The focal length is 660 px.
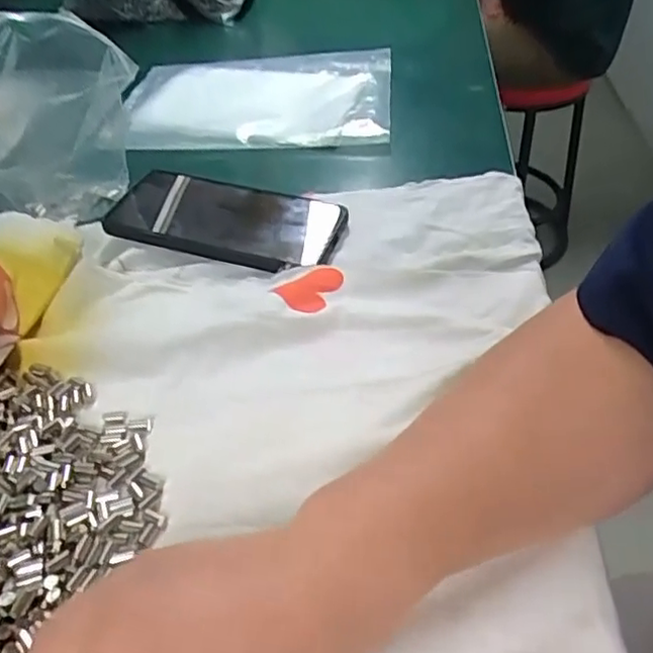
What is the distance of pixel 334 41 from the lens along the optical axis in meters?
0.994

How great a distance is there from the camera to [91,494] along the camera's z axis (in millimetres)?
311

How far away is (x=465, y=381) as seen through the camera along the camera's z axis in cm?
28.6

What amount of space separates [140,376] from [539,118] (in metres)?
1.248

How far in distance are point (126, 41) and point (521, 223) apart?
60.7 centimetres

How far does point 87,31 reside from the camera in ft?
1.264

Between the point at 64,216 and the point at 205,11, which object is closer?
the point at 64,216

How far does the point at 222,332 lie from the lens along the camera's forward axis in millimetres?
385

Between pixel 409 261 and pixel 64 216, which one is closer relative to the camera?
pixel 409 261

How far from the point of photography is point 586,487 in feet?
0.853

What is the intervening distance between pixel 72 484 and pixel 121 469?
23 mm

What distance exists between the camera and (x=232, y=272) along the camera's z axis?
1.438ft

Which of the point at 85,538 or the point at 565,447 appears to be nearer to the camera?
the point at 565,447

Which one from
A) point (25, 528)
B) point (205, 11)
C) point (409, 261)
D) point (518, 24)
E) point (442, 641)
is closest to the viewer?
point (442, 641)

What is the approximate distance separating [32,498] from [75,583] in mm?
48

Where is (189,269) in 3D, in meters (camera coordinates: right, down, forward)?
(-0.091, -0.038, 0.439)

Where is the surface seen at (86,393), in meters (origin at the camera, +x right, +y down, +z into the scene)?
(-0.132, 0.037, 0.362)

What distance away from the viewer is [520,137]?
1.450 meters

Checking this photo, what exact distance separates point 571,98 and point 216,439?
1261mm

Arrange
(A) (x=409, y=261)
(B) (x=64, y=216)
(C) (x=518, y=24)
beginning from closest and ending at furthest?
(A) (x=409, y=261), (B) (x=64, y=216), (C) (x=518, y=24)

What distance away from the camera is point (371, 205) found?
48.8 centimetres

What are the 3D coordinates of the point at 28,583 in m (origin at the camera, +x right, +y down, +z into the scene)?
(-0.123, 0.107, 0.273)

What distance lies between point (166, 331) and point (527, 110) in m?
1.158
